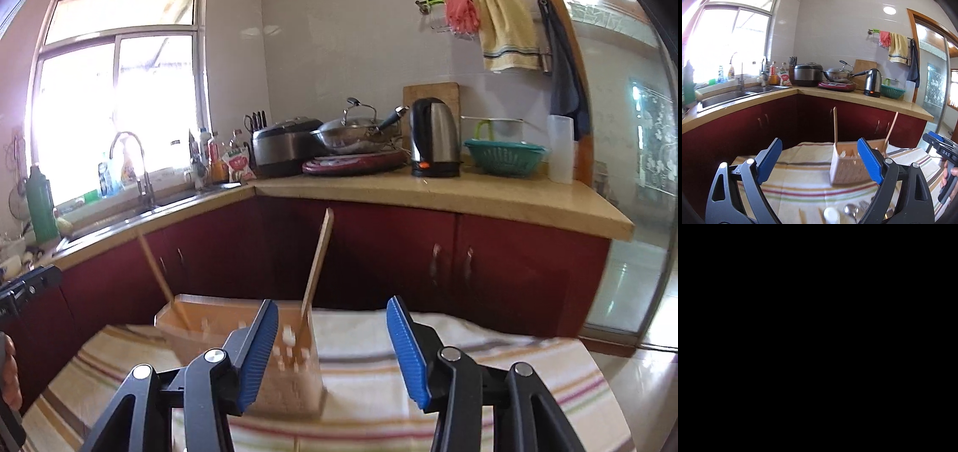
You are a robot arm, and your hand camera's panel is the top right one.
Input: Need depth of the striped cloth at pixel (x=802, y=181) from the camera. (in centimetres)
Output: ~29.6 cm.
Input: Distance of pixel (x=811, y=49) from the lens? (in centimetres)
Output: ~134.1 cm.
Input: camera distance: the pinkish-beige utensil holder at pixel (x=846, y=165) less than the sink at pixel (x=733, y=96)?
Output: Yes.
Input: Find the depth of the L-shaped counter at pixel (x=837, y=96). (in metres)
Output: ~0.749 m.
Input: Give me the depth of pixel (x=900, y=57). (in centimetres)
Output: ~76.3 cm.
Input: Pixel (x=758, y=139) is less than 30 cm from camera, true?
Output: No.
